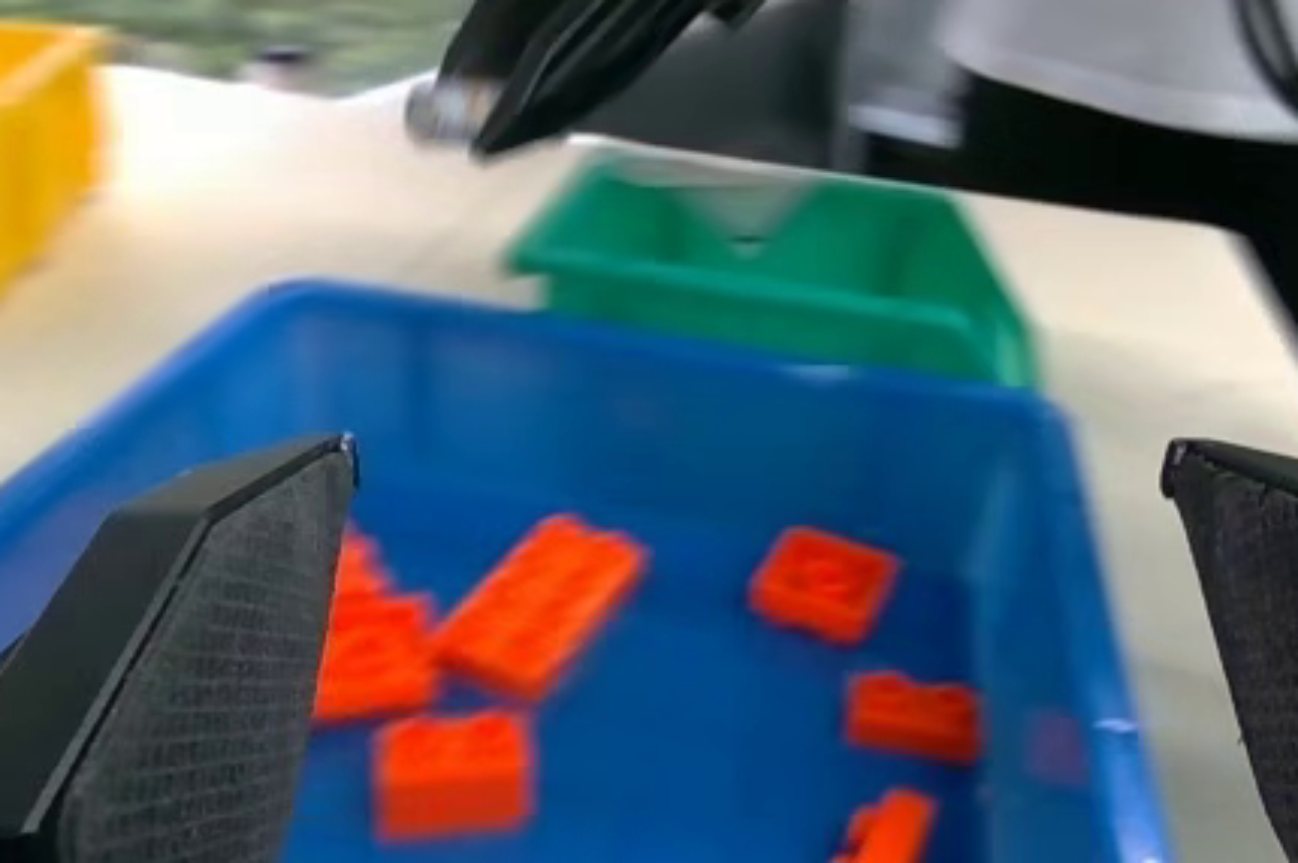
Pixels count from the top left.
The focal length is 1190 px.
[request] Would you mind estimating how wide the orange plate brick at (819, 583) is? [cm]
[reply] 3.5
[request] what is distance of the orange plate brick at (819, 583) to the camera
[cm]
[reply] 32.7
